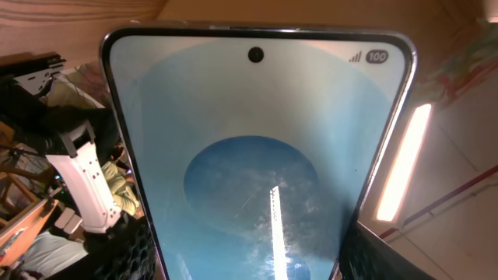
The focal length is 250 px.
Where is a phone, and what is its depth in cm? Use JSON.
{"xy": [257, 109], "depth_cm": 6.2}
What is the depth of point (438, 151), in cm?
175.0
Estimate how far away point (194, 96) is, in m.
0.06
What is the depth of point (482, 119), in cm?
163.3
